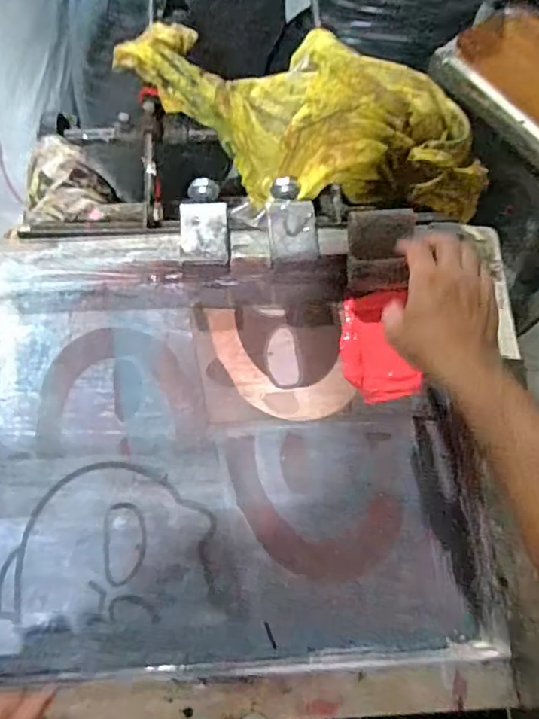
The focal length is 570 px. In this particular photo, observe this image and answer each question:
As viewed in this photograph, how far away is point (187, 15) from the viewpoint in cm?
101.5

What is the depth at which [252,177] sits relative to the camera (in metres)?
0.74

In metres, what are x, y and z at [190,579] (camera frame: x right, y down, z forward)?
(-0.076, 0.211, 0.547)

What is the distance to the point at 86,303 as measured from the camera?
646 millimetres

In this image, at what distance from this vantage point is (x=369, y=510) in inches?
22.31

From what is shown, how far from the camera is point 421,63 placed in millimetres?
1170

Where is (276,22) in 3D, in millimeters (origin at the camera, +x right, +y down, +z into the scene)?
(13, -613, 1025)

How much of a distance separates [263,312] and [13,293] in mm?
285

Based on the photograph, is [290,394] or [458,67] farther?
[458,67]

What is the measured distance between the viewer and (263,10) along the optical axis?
1013mm

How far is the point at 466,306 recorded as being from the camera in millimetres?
464

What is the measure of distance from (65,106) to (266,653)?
1.31 m

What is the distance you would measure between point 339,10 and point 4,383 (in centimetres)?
92.7

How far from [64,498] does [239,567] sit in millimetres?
187

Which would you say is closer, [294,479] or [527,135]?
[294,479]

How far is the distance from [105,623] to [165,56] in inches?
24.49

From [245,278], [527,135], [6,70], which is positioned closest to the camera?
[245,278]

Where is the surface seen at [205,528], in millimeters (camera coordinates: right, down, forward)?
(-63, 168, 562)

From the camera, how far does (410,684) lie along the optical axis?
48.0 centimetres

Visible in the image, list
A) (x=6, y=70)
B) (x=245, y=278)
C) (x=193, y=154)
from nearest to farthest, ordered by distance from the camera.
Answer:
(x=245, y=278) < (x=193, y=154) < (x=6, y=70)

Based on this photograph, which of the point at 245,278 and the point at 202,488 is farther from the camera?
the point at 245,278

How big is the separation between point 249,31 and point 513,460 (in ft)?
3.16

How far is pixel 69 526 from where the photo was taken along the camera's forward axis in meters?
0.56
